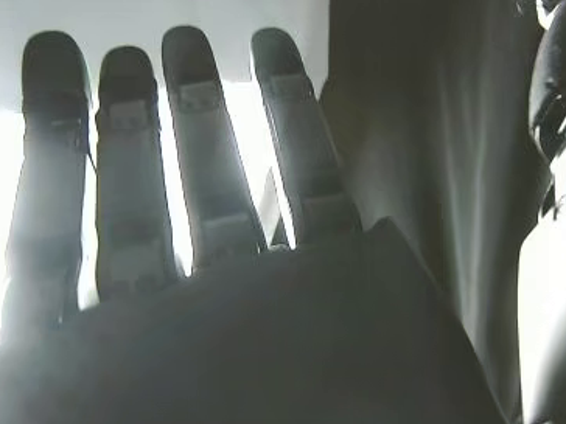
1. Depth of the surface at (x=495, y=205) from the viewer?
Approx. 64 cm
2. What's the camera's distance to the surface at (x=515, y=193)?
Approx. 63 cm
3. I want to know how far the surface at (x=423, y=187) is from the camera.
Approx. 68 cm
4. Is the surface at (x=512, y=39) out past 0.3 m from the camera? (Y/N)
Y
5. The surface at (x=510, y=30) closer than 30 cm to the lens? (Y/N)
N
